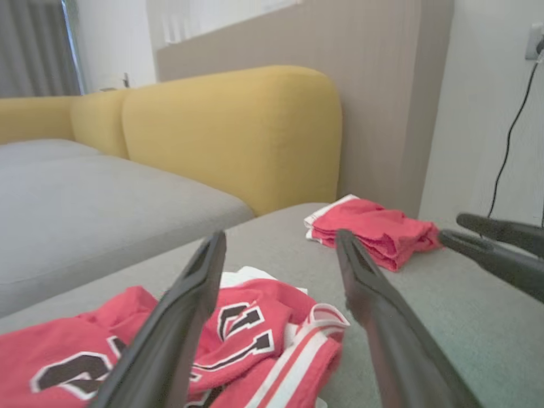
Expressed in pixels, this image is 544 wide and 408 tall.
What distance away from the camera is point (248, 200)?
80.9cm

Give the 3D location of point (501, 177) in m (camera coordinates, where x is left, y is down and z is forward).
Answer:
(-0.719, -0.085, 0.837)

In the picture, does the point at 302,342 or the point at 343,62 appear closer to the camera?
the point at 302,342

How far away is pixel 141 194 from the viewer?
72.8 cm

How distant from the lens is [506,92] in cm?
78.4

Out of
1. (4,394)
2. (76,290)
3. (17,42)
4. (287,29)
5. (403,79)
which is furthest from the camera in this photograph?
(17,42)

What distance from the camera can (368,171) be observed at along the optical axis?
2.854ft

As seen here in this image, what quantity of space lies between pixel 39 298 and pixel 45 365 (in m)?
0.358

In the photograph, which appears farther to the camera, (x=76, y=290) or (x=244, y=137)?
(x=244, y=137)

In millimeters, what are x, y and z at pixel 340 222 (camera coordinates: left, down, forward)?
(-102, 28, 410)

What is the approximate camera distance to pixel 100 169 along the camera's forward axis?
103.1 centimetres

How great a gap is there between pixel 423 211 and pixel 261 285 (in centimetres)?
97.9

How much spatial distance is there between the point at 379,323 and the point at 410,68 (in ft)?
2.705

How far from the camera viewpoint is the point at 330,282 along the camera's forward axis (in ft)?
1.058

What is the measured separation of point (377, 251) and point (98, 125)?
1.850 meters

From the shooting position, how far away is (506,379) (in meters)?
0.212

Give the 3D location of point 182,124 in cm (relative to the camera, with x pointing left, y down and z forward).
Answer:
(31.5, -27.9, 99.9)

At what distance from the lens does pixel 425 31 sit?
716 millimetres

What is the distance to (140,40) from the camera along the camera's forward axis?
173.1 cm

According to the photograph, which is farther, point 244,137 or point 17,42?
point 17,42

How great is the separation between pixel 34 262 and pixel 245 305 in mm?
463

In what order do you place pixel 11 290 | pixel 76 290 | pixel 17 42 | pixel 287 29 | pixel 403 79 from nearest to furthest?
pixel 76 290 → pixel 11 290 → pixel 403 79 → pixel 287 29 → pixel 17 42

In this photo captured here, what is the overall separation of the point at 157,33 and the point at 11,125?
1.401 m
